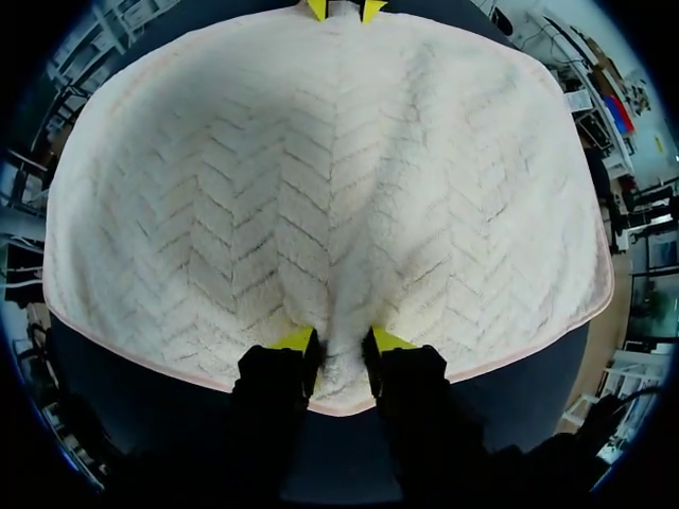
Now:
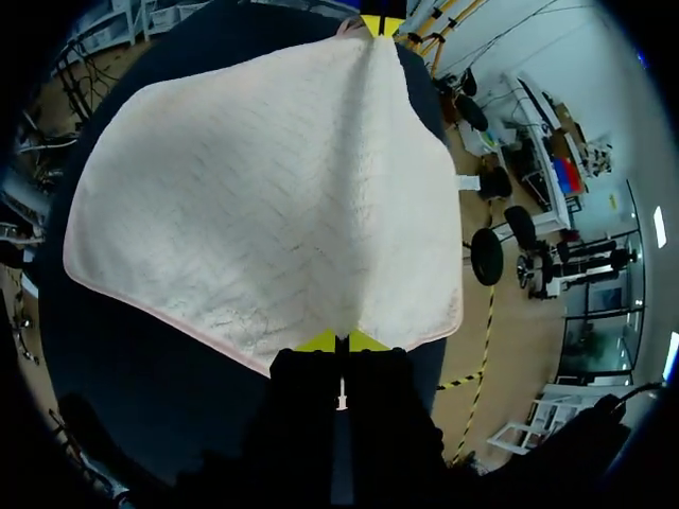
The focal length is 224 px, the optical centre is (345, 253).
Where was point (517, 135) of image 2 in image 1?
[559, 76]
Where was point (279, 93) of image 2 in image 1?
out of view
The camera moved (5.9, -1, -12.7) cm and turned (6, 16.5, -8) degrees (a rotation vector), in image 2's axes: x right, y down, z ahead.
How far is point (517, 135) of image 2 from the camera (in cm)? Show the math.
Same point in image 1: (559, 76)
Lens distortion: too large to triangulate
Depth ≈ 160.3 cm
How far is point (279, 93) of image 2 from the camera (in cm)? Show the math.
Same point in image 1: out of view, so can't triangulate
Depth ≈ 20.8 cm
